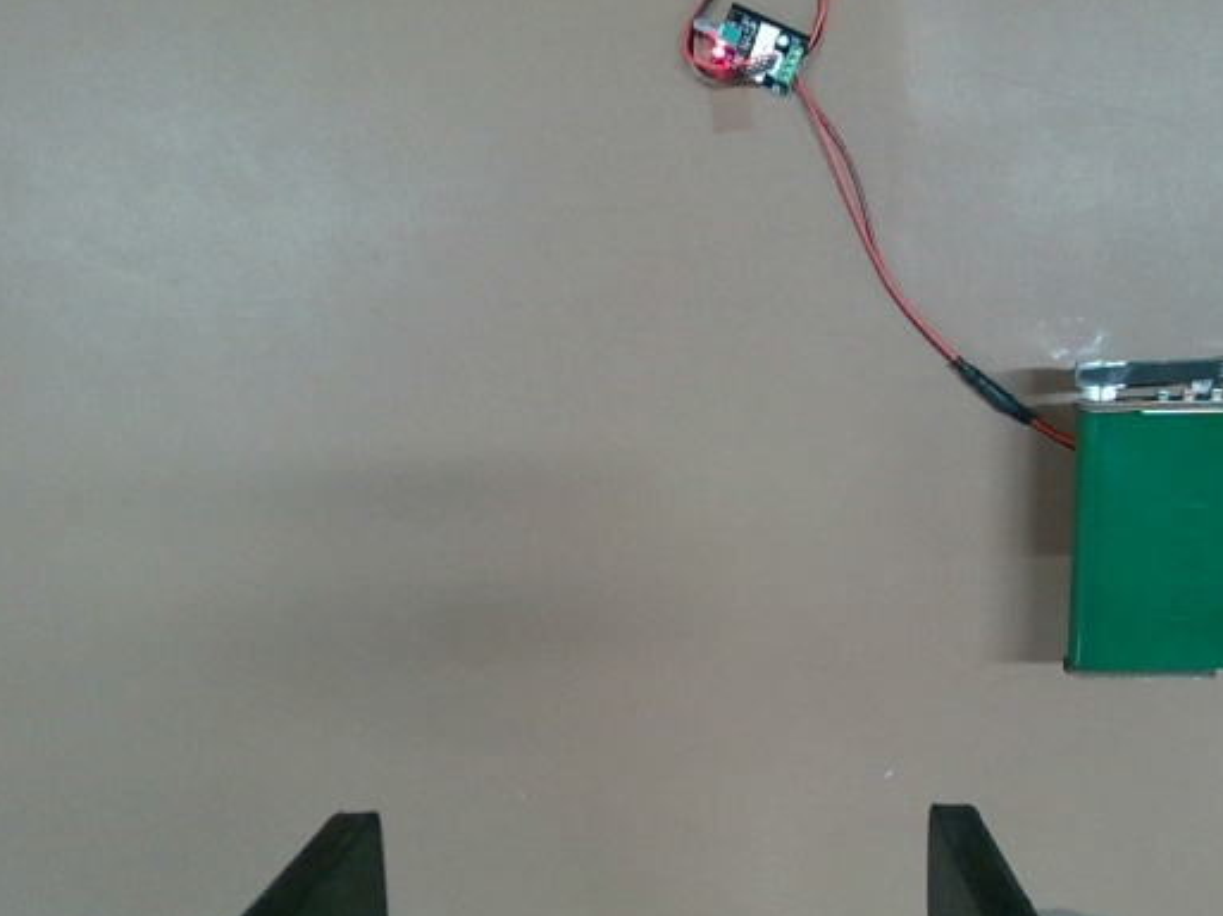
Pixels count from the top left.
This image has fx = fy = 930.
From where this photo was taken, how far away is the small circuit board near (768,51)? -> 0.524 m
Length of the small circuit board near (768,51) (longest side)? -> 0.051 m
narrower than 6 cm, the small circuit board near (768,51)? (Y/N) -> Y
